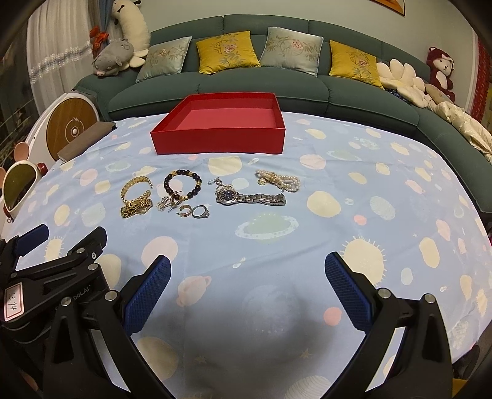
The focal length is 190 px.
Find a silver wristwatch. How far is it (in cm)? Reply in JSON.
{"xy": [226, 197], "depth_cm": 24.9}
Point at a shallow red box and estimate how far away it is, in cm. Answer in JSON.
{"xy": [214, 122], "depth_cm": 42.2}
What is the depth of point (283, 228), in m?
0.22
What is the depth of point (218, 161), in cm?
29.8
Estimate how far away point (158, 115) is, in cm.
48.4
